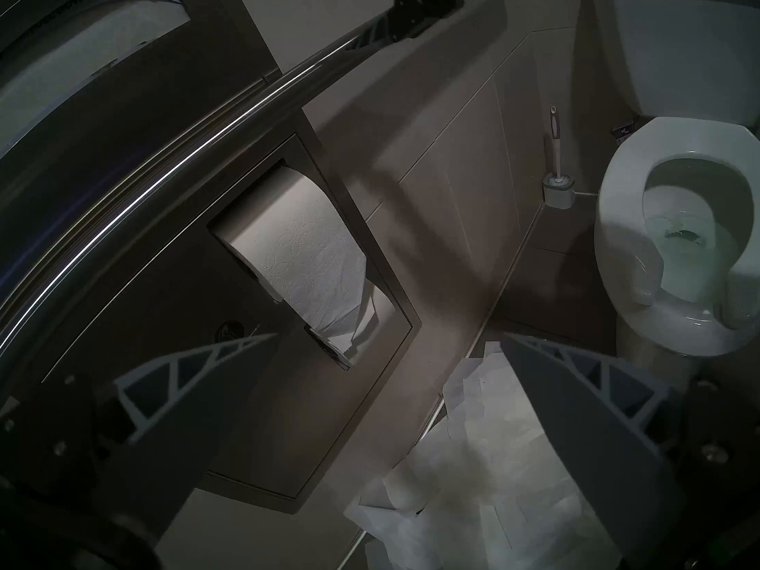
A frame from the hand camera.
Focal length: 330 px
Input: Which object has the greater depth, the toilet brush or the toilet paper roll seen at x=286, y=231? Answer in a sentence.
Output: Out of the toilet brush and the toilet paper roll seen at x=286, y=231, the one further from the camera is the toilet brush.
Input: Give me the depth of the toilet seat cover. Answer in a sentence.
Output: From where the picture was taken, the toilet seat cover is about 485 mm away.
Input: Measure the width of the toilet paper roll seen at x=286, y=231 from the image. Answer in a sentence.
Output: From the image, the width of the toilet paper roll seen at x=286, y=231 is estimated at 125 mm.
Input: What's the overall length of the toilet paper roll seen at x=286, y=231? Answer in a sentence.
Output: The longest measurement of the toilet paper roll seen at x=286, y=231 is around 221 mm.
